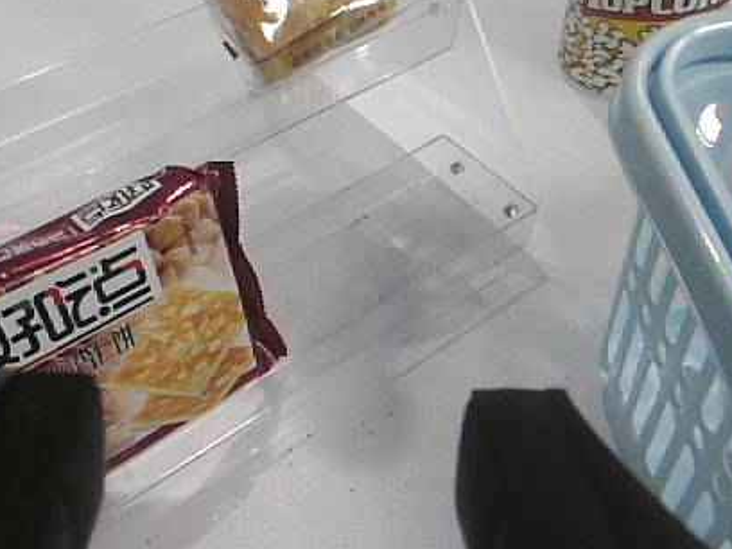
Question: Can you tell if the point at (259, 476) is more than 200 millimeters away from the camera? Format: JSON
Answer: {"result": true}

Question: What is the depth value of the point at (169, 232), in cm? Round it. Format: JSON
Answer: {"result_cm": 36}

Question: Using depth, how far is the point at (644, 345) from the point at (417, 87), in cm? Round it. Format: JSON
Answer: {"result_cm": 30}

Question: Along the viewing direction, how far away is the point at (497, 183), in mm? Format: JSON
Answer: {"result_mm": 558}

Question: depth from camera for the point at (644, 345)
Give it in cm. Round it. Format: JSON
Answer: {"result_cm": 38}

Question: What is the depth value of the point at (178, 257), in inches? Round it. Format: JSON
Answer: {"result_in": 14}

